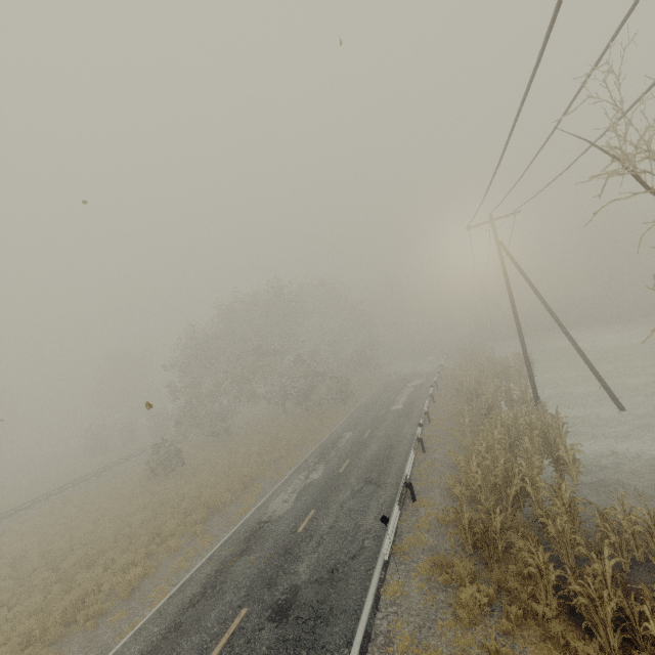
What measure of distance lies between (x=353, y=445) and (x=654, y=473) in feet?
46.3

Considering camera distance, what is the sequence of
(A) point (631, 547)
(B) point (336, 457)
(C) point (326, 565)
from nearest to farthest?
(A) point (631, 547), (C) point (326, 565), (B) point (336, 457)

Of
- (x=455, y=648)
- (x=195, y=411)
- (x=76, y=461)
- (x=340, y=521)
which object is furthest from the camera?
(x=76, y=461)

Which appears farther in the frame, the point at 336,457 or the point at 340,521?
the point at 336,457

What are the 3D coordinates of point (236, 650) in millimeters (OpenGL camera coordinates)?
(-2308, -8226, -8344)

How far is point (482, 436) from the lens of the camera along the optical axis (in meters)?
16.2

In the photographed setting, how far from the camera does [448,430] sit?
20516 mm

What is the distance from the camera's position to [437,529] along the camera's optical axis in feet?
37.7

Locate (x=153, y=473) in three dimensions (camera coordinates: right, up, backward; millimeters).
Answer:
(-13553, -11328, -25438)

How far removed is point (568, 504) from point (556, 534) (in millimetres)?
903

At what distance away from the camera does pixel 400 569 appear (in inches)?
395

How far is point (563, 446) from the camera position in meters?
12.6

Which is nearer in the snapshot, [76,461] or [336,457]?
[336,457]

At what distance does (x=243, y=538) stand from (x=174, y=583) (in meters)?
2.72

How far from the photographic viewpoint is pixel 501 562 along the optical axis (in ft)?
31.0

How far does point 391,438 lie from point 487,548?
11847mm

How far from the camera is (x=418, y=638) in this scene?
7773 mm

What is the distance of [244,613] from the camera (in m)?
9.49

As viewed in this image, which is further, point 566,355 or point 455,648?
point 566,355

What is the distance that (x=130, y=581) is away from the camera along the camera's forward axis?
12242 millimetres

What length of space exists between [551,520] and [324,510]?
847cm
